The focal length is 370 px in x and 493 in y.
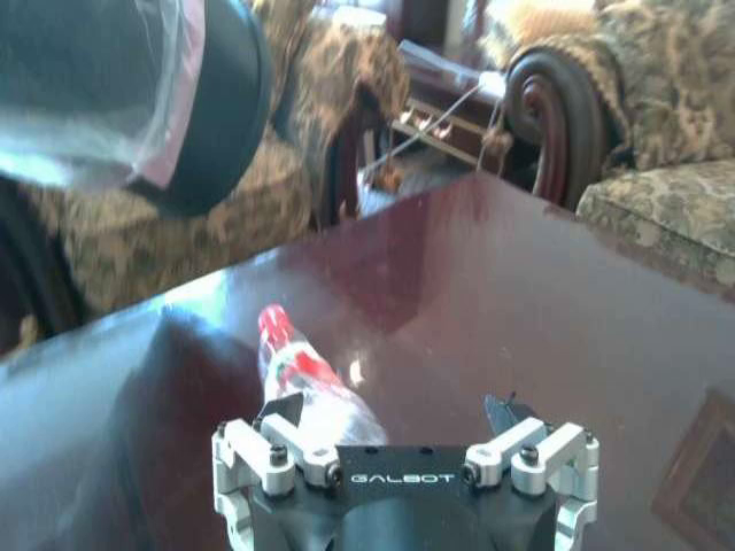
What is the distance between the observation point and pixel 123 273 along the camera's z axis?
2.538 feet

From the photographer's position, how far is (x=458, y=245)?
607 millimetres

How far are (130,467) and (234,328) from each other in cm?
15.1

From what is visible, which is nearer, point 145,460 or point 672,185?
point 145,460

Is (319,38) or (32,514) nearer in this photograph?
(32,514)

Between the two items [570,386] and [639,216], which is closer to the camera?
[570,386]

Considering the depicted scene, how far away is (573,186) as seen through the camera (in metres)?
1.091

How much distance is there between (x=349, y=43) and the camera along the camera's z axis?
99.7 cm

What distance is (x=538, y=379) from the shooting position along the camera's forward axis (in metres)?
0.411

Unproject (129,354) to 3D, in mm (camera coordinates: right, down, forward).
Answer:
(-260, 60, 397)

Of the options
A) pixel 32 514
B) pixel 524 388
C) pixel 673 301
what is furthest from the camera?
pixel 673 301

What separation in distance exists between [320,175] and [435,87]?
0.710 metres

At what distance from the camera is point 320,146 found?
1.004 m

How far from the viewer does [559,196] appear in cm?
112.9

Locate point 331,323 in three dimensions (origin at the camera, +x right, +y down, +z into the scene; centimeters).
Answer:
(-4.8, 4.0, 45.3)

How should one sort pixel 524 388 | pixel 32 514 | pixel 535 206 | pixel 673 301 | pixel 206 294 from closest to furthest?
1. pixel 32 514
2. pixel 524 388
3. pixel 206 294
4. pixel 673 301
5. pixel 535 206

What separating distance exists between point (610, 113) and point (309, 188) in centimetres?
85.0

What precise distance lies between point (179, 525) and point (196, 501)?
17mm

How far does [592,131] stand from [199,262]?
107.1 cm

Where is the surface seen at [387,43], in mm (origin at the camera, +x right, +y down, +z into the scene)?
(47, -503, 1058)

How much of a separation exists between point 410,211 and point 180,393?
0.440 meters

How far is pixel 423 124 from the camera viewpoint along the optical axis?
160.3cm

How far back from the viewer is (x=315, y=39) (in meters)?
1.045
